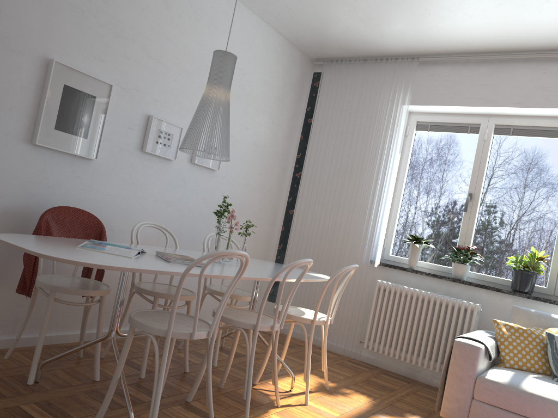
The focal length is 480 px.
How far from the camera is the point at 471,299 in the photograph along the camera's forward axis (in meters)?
4.05

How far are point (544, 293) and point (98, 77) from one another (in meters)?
3.79

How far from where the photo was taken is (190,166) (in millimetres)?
3998

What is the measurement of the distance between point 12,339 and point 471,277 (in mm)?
3592

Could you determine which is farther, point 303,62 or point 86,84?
point 303,62

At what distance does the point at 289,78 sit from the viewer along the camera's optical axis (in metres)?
4.93

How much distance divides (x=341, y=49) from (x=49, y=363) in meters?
3.73

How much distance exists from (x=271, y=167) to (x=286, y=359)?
75.7 inches

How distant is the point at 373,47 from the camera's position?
4.55m

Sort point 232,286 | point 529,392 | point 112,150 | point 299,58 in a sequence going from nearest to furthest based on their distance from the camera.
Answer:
point 232,286 < point 529,392 < point 112,150 < point 299,58

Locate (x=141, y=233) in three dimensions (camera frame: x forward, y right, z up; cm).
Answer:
(369, -105, -12)

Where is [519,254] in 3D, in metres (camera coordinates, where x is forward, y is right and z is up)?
(4.12, 2.05, -0.32)

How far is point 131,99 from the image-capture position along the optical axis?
343 cm

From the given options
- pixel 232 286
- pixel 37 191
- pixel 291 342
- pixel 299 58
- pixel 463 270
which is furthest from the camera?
pixel 299 58

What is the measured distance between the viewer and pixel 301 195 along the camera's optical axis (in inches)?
198

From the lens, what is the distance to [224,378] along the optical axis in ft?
9.85

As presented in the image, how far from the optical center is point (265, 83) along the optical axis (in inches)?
182

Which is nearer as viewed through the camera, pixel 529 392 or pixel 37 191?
pixel 529 392

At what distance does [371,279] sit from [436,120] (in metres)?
1.65

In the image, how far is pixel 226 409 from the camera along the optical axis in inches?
106

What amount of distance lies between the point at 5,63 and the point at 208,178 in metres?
1.82

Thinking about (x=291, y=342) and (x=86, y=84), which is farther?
(x=291, y=342)

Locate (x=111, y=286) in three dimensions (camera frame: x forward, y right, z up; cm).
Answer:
(354, -122, -50)
